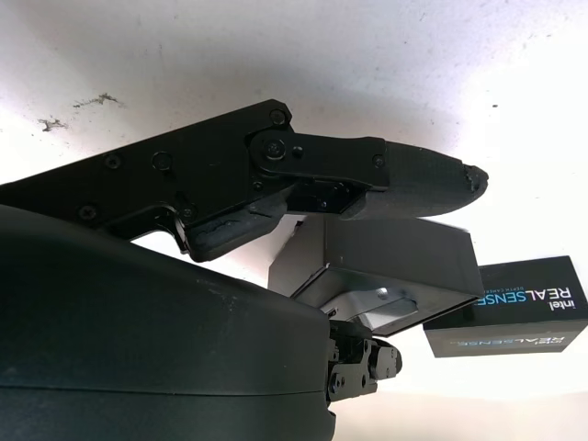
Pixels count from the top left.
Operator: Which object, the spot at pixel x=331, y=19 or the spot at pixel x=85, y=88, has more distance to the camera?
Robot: Of the spot at pixel x=331, y=19 and the spot at pixel x=85, y=88, the one with the larger depth is the spot at pixel x=85, y=88.
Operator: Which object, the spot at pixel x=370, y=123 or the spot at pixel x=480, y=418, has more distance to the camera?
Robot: Of the spot at pixel x=370, y=123 and the spot at pixel x=480, y=418, the one with the larger depth is the spot at pixel x=480, y=418.
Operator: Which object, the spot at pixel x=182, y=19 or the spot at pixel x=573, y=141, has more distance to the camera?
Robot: Of the spot at pixel x=182, y=19 and the spot at pixel x=573, y=141, the one with the larger depth is the spot at pixel x=573, y=141.
